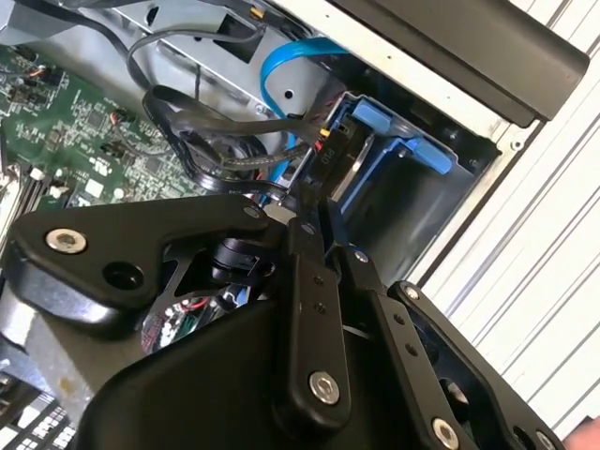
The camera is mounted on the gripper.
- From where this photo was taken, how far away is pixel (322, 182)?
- Around 17.8 centimeters.
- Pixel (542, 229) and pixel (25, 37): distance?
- Around 41.1 centimeters.
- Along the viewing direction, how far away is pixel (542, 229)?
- Around 31.5 centimeters.
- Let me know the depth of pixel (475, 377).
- Around 9.2 centimeters.
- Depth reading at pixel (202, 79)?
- Around 30.8 centimeters.
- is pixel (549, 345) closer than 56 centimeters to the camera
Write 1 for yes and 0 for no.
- 1
